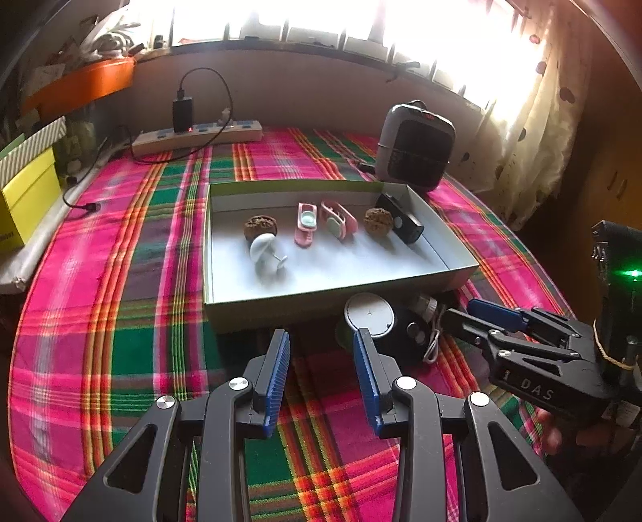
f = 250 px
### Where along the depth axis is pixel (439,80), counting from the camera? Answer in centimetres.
Roughly 51.5 cm from the viewpoint.

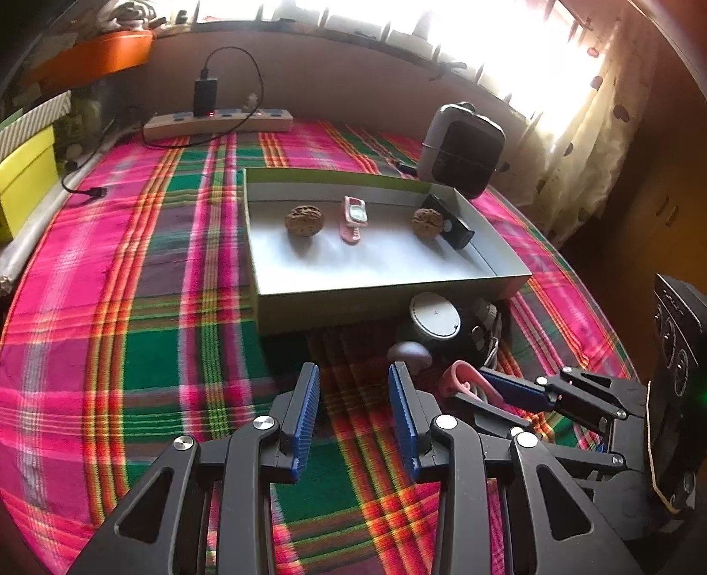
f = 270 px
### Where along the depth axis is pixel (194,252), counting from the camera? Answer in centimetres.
Roughly 17.4 cm from the viewpoint.

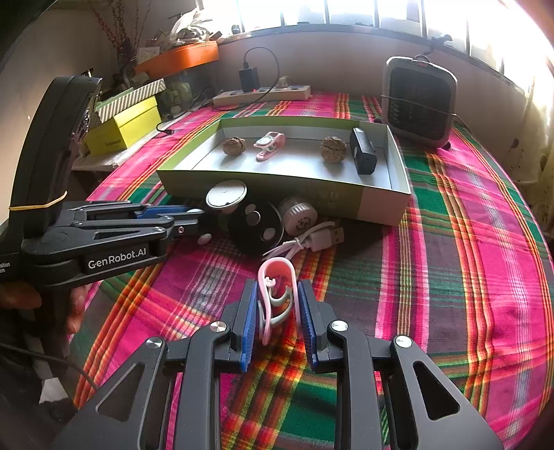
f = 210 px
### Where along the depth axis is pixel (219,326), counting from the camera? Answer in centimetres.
Roughly 7.8 cm from the viewpoint.

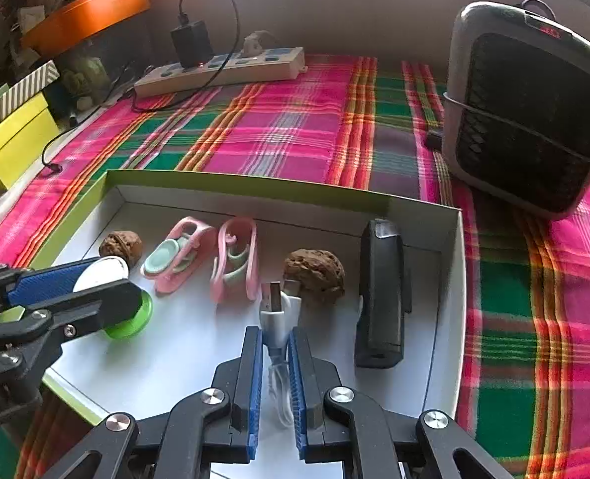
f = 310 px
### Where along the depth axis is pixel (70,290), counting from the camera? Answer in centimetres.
Roughly 12.5 cm from the viewpoint.

